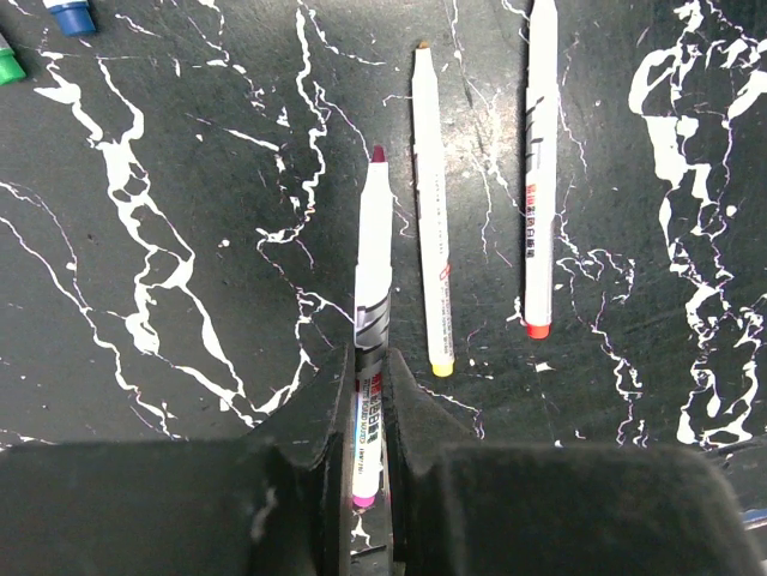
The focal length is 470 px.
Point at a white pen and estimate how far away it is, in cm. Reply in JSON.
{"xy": [429, 153], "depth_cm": 15.9}
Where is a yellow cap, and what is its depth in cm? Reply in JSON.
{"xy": [444, 371], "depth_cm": 20.4}
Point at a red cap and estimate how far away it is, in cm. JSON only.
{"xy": [536, 333], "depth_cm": 19.7}
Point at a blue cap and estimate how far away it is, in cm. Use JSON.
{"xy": [73, 17], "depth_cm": 13.3}
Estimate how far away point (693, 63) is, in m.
0.156
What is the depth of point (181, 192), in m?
0.169
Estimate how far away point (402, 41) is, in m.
0.149
